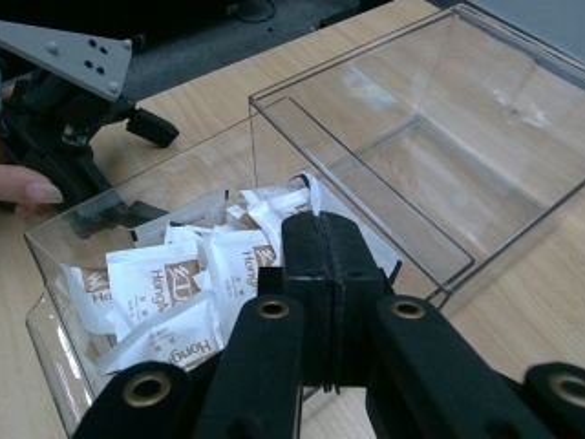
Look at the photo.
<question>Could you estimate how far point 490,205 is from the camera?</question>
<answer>13.0 inches</answer>
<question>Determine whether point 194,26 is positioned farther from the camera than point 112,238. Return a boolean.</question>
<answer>true</answer>
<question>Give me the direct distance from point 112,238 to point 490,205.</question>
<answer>11.4 inches</answer>
